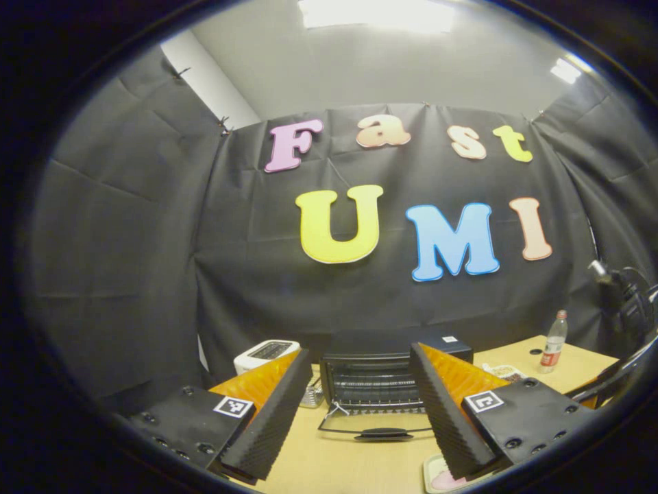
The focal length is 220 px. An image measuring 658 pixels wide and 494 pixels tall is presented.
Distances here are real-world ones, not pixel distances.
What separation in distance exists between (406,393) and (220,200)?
1.15 metres

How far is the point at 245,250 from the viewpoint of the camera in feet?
2.88

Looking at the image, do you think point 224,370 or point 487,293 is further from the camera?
point 224,370

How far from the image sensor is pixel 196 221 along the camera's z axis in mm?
903

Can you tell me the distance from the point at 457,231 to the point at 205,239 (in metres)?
1.09

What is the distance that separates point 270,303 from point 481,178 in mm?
1085

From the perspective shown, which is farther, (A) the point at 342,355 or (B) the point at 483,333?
(B) the point at 483,333

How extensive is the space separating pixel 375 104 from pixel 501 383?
1.44 meters

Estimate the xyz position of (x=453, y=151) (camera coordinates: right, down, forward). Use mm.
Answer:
(570, -518, 820)

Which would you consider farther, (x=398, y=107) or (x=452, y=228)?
(x=398, y=107)

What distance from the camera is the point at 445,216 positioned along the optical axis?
75.6 cm

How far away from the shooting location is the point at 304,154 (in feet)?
3.25

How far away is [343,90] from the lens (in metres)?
1.80

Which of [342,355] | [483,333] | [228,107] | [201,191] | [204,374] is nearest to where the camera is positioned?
[342,355]

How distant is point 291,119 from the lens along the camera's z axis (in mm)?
1112

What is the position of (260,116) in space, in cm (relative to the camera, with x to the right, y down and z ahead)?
(-94.5, -188.9, 226.2)

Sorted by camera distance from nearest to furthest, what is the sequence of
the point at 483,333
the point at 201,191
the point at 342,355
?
the point at 342,355 → the point at 483,333 → the point at 201,191

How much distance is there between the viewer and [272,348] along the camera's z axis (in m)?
0.56

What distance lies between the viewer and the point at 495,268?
663mm

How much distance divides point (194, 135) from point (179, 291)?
91.2 centimetres

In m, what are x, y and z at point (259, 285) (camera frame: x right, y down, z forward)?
(-0.280, 0.169, 0.832)

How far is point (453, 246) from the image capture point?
0.72 meters

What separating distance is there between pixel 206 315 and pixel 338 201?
818 mm
